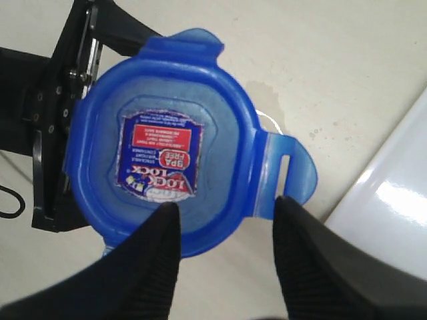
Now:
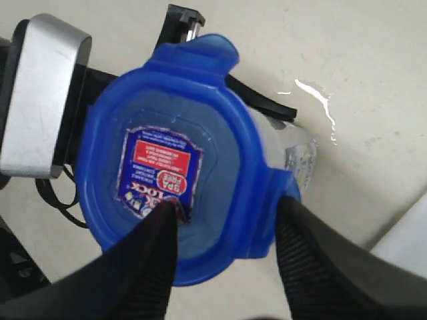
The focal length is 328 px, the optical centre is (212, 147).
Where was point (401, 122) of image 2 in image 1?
[337, 114]
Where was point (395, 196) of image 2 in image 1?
[337, 178]
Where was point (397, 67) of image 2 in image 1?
[332, 68]
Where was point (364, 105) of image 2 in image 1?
[307, 101]
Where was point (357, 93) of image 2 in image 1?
[300, 90]
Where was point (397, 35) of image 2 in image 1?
[329, 41]
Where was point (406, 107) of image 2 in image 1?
[341, 101]
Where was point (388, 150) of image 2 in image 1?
[329, 139]
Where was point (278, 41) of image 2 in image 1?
[229, 46]
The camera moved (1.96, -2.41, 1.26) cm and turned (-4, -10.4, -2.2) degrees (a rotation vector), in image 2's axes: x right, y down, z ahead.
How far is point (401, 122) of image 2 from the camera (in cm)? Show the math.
Same point in image 1: (337, 114)
Lens distortion: small
Without the rotation = (337, 114) rotated by (4, 10.4, 2.2) degrees = (415, 93)
Disparity in y = 93 - 122 = -29 px
Pixels from centre = 93 - 147 = -54 px
Depth = (focal length * move down - pixels from centre * move ahead) / disparity = (328 * (-2.41) - (-54) * 1.26) / (-29) = (-790.48 - (-68.04)) / (-29) = -722.44 / (-29) = 24.9 cm
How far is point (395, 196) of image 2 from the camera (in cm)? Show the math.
Same point in image 1: (337, 178)
Lens distortion: small
Without the rotation = (337, 178) rotated by (4, 10.4, 2.2) degrees = (409, 163)
Disparity in y = 163 - 196 = -33 px
Pixels from centre = 163 - 147 = 16 px
Depth = (focal length * move down - pixels from centre * move ahead) / disparity = (328 * (-2.41) - 16 * 1.26) / (-33) = (-790.48 - 20.16) / (-33) = -810.64 / (-33) = 24.6 cm
